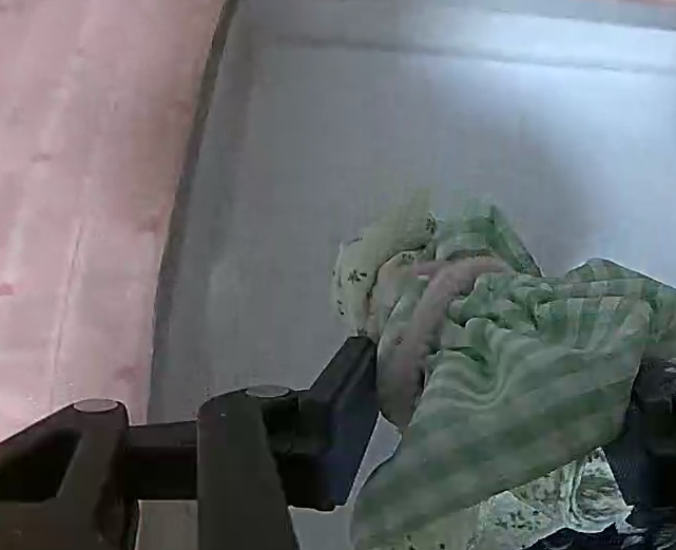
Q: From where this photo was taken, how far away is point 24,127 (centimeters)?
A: Close to 26.1cm.
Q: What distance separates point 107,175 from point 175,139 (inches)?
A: Estimated: 1.0in.
